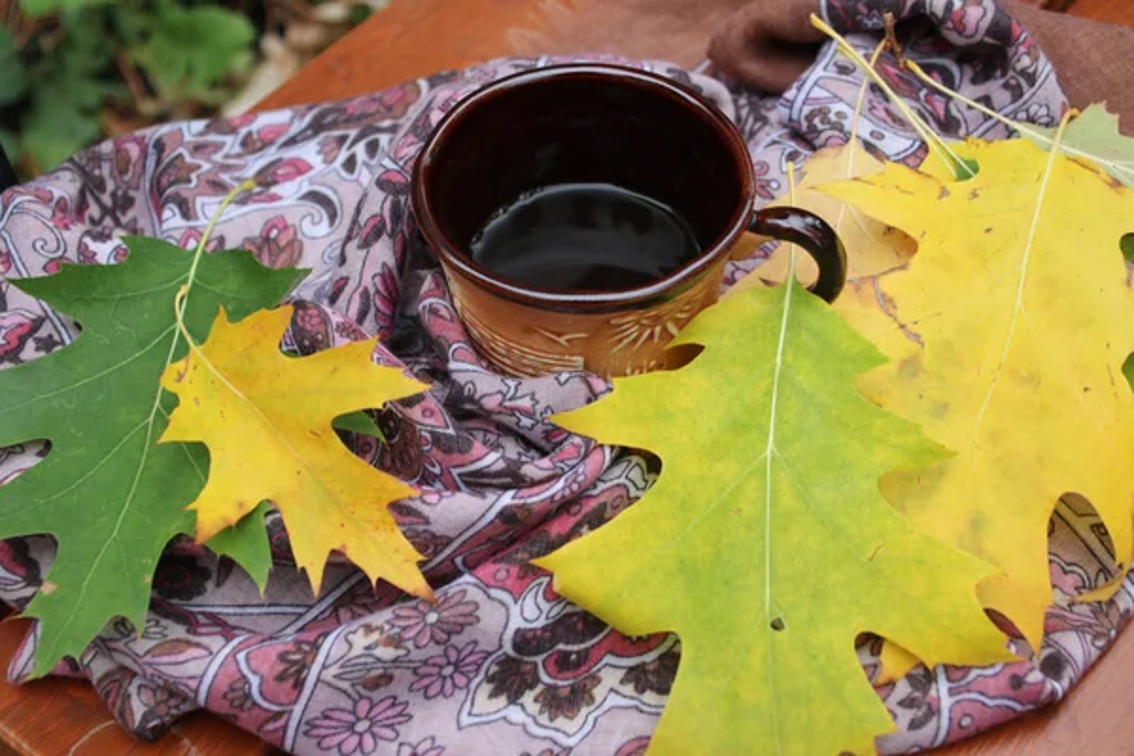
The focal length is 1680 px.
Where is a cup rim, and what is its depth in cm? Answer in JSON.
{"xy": [581, 297], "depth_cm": 43.7}
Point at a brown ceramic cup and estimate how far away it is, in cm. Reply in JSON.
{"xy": [594, 152], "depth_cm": 50.8}
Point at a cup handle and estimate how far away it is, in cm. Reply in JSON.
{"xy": [809, 242], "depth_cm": 45.6}
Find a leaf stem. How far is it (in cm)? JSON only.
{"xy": [900, 104], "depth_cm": 50.6}
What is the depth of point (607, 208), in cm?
51.5
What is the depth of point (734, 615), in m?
0.428
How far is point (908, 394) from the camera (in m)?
0.457
